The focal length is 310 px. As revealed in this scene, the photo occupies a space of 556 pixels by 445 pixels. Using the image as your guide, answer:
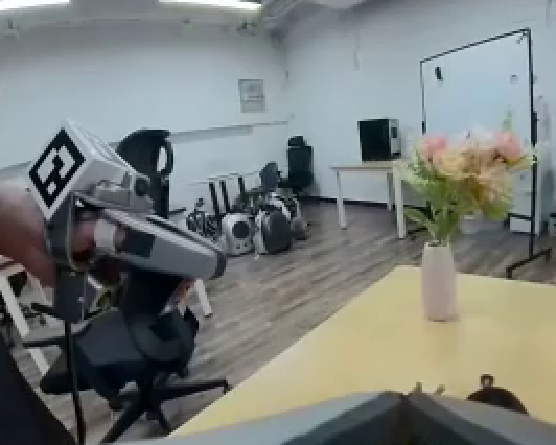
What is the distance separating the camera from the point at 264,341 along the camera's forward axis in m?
1.874

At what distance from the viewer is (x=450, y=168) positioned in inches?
13.05

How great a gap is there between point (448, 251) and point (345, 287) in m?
1.946

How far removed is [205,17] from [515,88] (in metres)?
4.697

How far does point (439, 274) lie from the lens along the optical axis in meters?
0.425

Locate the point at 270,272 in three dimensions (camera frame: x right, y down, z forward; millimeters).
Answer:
(-75, 450, 2939)

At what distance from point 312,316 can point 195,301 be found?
1.082 meters

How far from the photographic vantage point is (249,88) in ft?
17.768

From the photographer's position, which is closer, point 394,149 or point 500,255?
point 500,255

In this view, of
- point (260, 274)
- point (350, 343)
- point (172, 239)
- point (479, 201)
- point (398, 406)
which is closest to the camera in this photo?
point (398, 406)

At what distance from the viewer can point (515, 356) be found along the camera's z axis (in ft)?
1.019

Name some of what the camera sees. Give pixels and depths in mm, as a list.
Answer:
- case (481, 393): 251 mm

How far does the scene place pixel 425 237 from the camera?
292.6cm

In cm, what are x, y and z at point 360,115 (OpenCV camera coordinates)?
(109.2, -153.3, 430.8)

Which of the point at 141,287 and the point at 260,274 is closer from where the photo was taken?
the point at 141,287

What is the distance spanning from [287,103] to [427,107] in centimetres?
353.6

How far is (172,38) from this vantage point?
468.3 cm

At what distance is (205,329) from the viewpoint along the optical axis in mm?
2191
